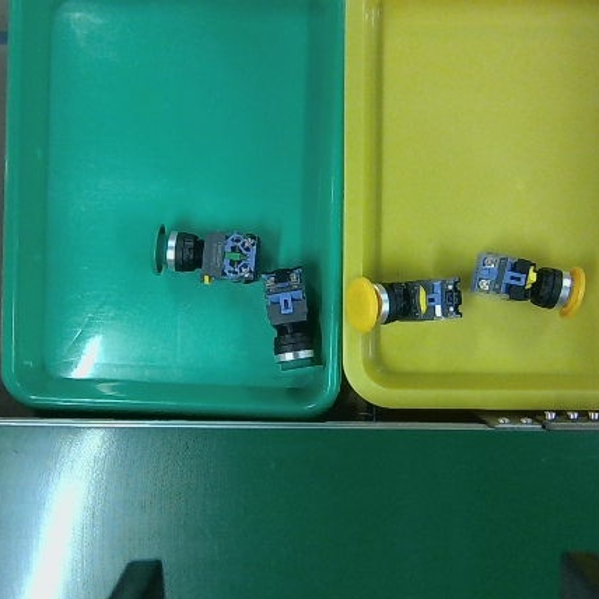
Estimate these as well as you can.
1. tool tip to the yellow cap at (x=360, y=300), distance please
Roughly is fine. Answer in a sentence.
From the end effector fingertips to the yellow cap at (x=360, y=300) it is 30 centimetres.
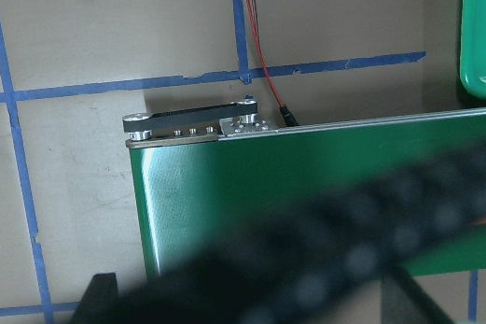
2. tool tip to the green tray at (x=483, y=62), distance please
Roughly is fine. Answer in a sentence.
From the end effector fingertips to the green tray at (x=483, y=62) it is 40 centimetres.
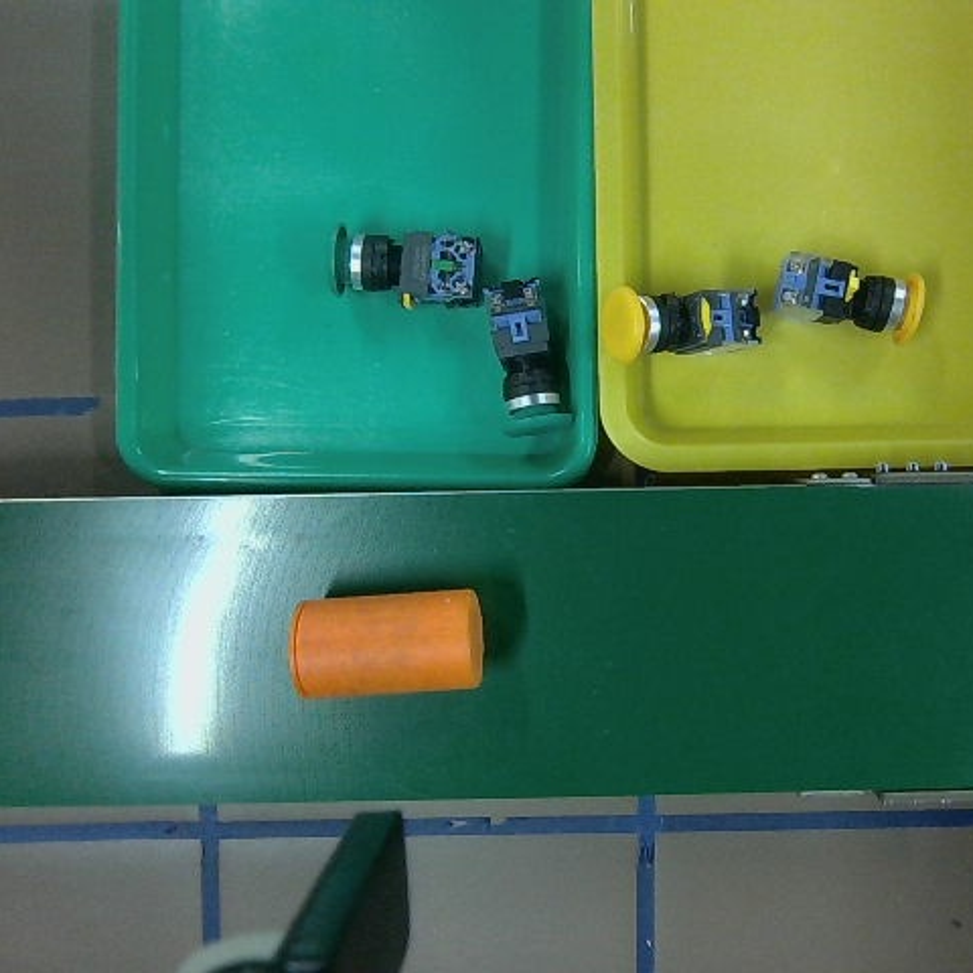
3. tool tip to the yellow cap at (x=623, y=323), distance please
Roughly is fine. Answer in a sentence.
From the end effector fingertips to the yellow cap at (x=623, y=323) it is 34 centimetres.
